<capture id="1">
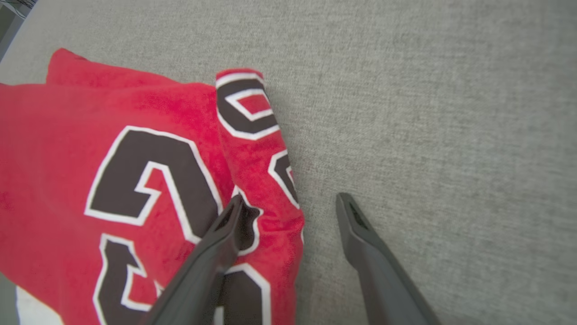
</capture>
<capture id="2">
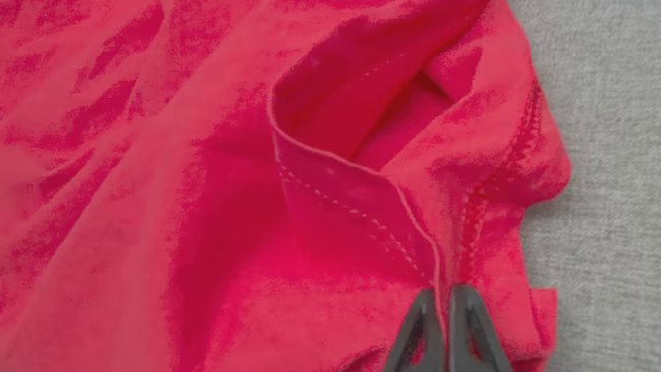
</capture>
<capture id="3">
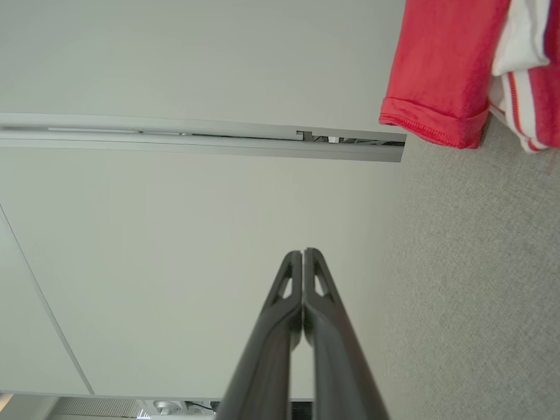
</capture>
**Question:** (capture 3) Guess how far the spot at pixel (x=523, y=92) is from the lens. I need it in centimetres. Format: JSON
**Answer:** {"value_cm": 12.7}

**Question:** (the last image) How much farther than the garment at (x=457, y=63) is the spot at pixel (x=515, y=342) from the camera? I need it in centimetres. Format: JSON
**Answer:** {"value_cm": 2.4}

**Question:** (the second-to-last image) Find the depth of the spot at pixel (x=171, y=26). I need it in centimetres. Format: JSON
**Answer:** {"value_cm": 20.0}

